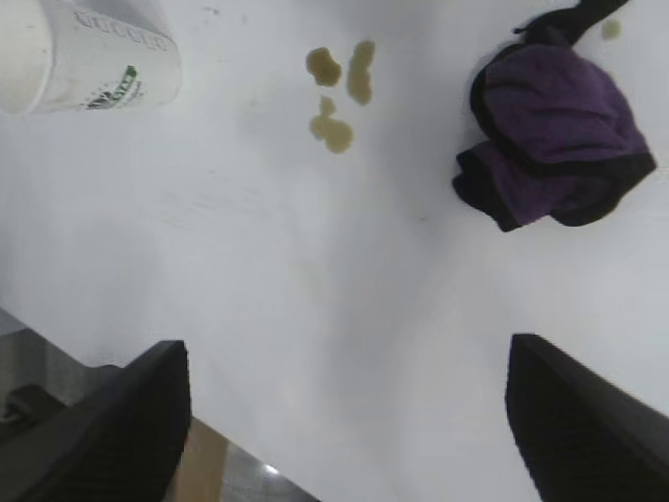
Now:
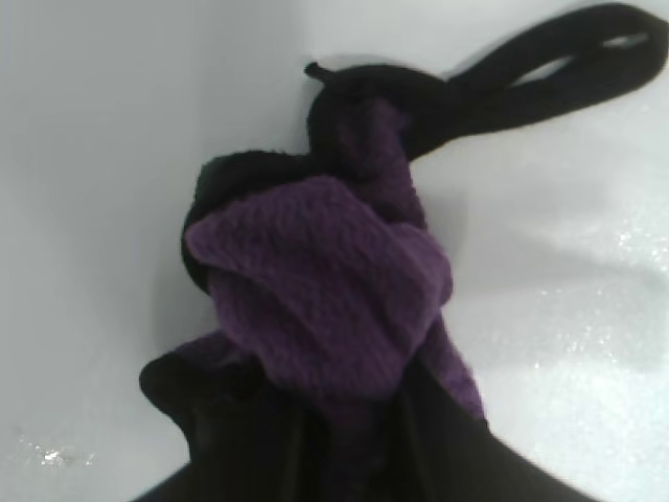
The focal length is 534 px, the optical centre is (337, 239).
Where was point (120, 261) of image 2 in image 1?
[463, 112]
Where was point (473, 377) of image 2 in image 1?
[648, 145]
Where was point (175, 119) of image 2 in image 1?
[498, 39]
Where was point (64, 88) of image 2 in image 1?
[447, 34]
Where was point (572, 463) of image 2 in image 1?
out of view
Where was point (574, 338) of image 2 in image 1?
out of view
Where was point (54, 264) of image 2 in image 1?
[431, 118]
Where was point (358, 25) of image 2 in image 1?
out of view
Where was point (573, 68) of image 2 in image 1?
out of view
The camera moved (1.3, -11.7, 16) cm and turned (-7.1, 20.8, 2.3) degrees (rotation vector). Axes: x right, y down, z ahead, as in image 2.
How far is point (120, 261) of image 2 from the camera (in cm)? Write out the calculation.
Same point in image 1: (463, 112)
Lens distortion: small
Corrected for the turn = (463, 112) rotated by (7.1, -20.8, -2.3) degrees = (261, 41)
Parallax in y = 41 - 261 = -220 px
Pixels from centre = 41 - 239 = -198 px
Depth = (focal length * move down - pixels from centre * move ahead) / parallax = (534 * (-11.7) - (-198) * 16) / (-220) = (-6247.8 - (-3168)) / (-220) = -3079.8 / (-220) = 14.0 cm
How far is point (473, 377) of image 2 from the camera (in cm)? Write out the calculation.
Same point in image 1: (648, 145)
Lens distortion: small
Corrected for the turn = (648, 145) rotated by (7.1, -20.8, -2.3) degrees = (426, 83)
Parallax in y = 83 - 377 = -294 px
Pixels from centre = 83 - 239 = -156 px
Depth = (focal length * move down - pixels from centre * move ahead) / parallax = (534 * (-11.7) - (-156) * 16) / (-294) = (-6247.8 - (-2496)) / (-294) = -3751.8 / (-294) = 12.8 cm
